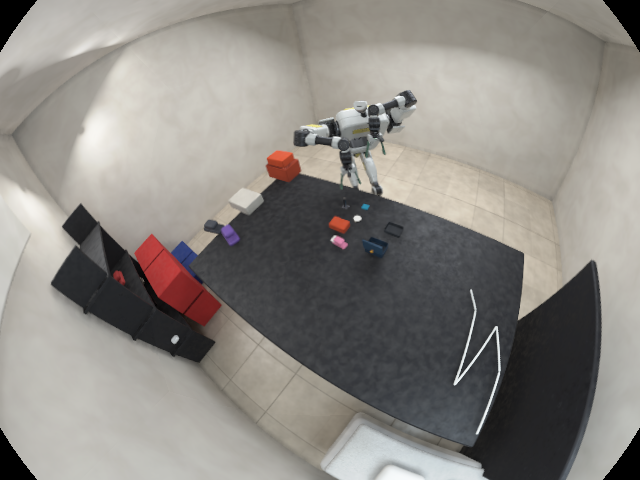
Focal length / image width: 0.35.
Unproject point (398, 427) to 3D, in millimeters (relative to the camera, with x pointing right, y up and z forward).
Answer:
(603, -1441, 1217)

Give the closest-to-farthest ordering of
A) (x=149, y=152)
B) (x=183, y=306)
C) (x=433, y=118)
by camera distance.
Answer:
(x=183, y=306) → (x=149, y=152) → (x=433, y=118)

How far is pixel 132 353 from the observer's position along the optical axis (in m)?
0.951

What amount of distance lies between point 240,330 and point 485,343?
6.594ft

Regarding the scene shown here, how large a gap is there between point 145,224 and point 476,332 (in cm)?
338.7

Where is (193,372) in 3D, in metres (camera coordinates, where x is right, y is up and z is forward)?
(-1.112, -1.164, 1.504)

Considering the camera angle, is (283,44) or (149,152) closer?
(149,152)

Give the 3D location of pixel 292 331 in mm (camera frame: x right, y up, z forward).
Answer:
(-155, -516, 1184)

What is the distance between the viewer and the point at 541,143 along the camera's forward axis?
5.997 feet

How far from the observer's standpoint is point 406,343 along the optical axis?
1030 mm

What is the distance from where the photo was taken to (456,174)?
284.8 cm

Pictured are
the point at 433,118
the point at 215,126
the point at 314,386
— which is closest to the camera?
the point at 314,386

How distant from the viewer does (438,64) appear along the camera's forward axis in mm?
2092

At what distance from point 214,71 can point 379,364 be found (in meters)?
3.468

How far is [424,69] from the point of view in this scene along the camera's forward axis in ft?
7.457

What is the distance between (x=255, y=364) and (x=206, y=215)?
7.317ft

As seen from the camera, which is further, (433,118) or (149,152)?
(433,118)

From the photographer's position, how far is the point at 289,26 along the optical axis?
251.9 cm

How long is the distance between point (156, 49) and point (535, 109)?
471.5cm

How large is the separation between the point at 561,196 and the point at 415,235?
3.046 m

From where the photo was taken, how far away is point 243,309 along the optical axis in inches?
51.77

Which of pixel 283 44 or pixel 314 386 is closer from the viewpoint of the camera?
pixel 314 386

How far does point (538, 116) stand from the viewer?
1.622 m
